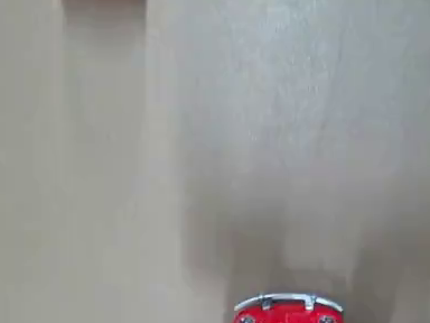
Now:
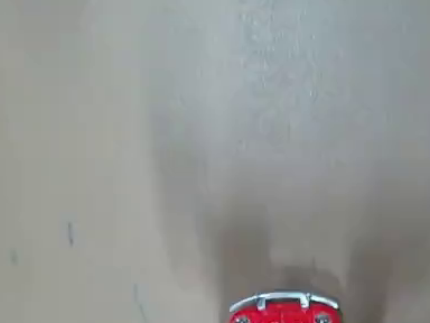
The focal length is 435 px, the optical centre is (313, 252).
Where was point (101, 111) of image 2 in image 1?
[139, 234]
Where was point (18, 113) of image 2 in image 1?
[59, 224]
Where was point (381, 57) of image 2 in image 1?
[406, 226]
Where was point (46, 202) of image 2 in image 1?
[73, 306]
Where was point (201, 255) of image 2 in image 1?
out of view
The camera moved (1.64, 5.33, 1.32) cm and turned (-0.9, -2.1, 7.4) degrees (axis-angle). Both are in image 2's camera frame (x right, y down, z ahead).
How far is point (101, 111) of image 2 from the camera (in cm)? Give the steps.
Same point in image 1: (139, 234)
Lens distortion: small
With the camera's turn undone = (139, 234) rotated by (0.9, 2.1, -7.4) degrees = (156, 249)
Disparity in y = 249 - 111 = 138 px
Pixels from centre = 249 - 252 = -3 px
Depth = (focal length * move down - pixels from centre * move ahead) / disparity = (435 * 5.33 - (-3) * 1.32) / 138 = (2318.55 - (-3.96)) / 138 = 2322.51 / 138 = 16.8 cm
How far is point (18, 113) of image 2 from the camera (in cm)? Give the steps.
Same point in image 1: (59, 224)
Lens distortion: small
With the camera's turn undone = (59, 224) rotated by (0.9, 2.1, -7.4) degrees = (78, 249)
Disparity in y = 249 - 113 = 136 px
Pixels from centre = 249 - 252 = -3 px
Depth = (focal length * move down - pixels from centre * move ahead) / disparity = (435 * 5.33 - (-3) * 1.32) / 136 = (2318.55 - (-3.96)) / 136 = 2322.51 / 136 = 17.1 cm
